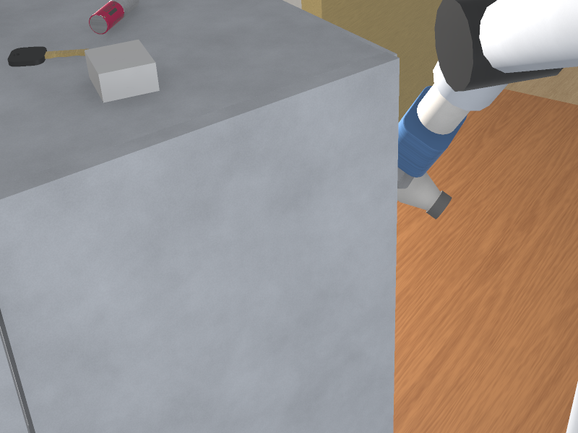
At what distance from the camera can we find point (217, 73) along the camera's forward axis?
56.4 centimetres

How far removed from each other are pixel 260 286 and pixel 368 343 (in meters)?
0.128

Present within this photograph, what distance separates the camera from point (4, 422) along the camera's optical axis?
20.07 inches

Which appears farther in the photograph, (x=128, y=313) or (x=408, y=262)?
(x=408, y=262)

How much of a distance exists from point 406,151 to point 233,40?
14.54 inches

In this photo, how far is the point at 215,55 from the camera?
588mm

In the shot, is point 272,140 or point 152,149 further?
point 272,140

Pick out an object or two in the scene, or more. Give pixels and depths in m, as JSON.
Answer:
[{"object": "block", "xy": [121, 71], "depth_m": 0.533}]

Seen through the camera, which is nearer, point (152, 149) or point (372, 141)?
point (152, 149)

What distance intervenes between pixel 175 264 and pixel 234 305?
0.197 feet

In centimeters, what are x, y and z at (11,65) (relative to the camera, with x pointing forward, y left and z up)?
(58.8, 17.6, 9.6)

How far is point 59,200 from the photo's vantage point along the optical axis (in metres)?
0.474

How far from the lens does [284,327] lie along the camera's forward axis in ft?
2.021

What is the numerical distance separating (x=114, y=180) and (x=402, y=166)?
0.515 metres

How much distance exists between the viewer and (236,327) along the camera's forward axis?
1.934 feet

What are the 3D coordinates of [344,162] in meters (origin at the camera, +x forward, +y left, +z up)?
(0.581, -0.034, 0.034)

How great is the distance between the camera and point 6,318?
0.486 m

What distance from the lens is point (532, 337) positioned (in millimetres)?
1322
